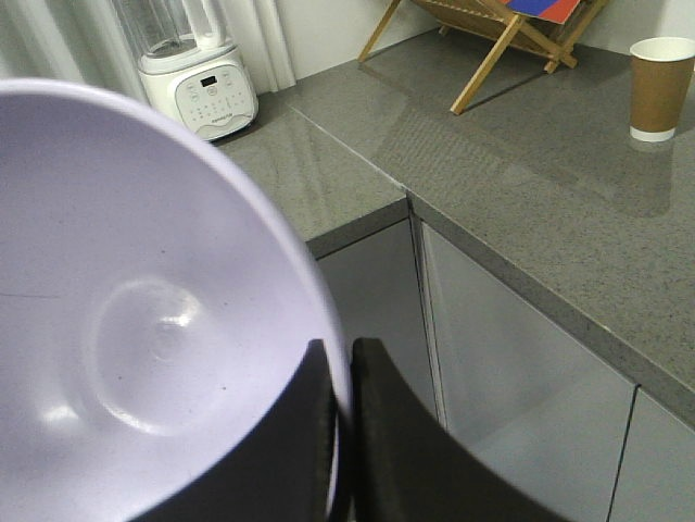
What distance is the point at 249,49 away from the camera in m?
1.218

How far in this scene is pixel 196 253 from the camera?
0.486ft

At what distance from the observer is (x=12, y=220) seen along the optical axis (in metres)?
0.141

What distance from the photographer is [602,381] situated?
1.987 feet

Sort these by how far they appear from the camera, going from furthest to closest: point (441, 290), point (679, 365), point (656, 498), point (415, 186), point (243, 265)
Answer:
point (441, 290), point (415, 186), point (656, 498), point (679, 365), point (243, 265)

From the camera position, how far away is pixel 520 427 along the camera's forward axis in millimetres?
851

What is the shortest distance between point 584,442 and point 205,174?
71.5cm

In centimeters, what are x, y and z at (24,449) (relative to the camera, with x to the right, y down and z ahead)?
(-9.1, 5.5, 15.0)

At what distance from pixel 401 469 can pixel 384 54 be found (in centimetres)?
138.4

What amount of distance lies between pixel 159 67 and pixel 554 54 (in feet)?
2.495

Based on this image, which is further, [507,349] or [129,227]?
[507,349]

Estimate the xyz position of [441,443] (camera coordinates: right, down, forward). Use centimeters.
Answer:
(1.3, 2.7, 7.6)

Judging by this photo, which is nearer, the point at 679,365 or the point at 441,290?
the point at 679,365

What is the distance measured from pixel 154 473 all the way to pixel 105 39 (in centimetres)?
115.5

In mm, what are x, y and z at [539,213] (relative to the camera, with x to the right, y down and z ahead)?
(255, -52, 721)

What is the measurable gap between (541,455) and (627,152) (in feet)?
1.560

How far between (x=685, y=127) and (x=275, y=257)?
89.2cm

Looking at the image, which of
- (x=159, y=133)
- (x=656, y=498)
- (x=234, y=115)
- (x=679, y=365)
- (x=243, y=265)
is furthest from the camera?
(x=234, y=115)

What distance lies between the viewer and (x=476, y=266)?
75.1cm

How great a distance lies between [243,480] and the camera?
6.5cm

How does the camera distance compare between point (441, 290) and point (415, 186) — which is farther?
point (441, 290)

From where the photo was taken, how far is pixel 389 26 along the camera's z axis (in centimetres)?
136.7

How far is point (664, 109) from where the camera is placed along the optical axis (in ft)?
2.528
